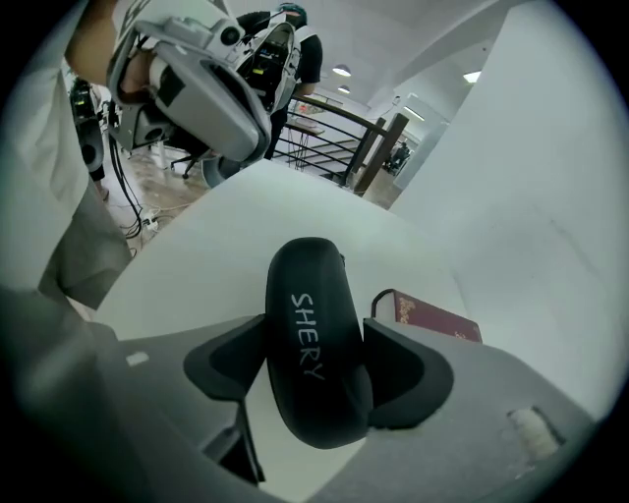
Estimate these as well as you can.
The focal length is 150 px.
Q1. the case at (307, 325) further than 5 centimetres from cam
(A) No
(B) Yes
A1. (B)

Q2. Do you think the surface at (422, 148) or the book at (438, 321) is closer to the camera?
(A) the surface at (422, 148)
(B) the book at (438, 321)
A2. (B)

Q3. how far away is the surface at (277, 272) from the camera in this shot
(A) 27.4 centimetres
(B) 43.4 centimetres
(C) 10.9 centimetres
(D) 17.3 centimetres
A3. (C)

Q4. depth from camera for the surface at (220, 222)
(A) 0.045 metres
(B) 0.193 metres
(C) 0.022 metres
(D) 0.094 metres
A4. (B)

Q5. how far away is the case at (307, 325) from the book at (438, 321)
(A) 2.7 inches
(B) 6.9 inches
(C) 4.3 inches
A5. (B)

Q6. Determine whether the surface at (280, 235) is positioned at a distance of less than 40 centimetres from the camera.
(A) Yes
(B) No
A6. (A)

